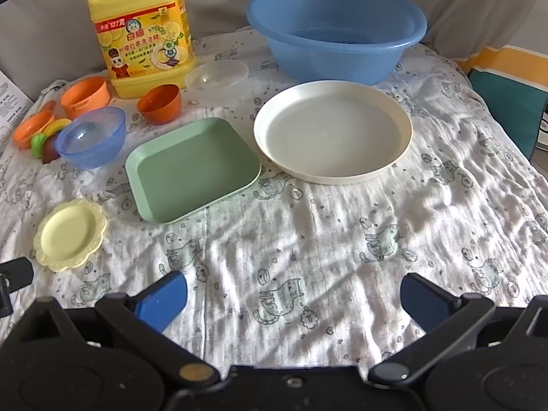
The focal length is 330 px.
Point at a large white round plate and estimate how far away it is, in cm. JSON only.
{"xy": [332, 132], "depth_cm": 40.2}
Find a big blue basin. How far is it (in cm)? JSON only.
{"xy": [335, 27], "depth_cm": 57.0}
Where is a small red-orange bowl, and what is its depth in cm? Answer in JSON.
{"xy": [160, 103], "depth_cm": 44.6}
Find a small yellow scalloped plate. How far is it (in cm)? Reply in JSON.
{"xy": [69, 234], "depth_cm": 31.3}
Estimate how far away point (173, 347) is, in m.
0.06
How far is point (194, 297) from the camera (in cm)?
26.9
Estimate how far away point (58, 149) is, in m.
0.34
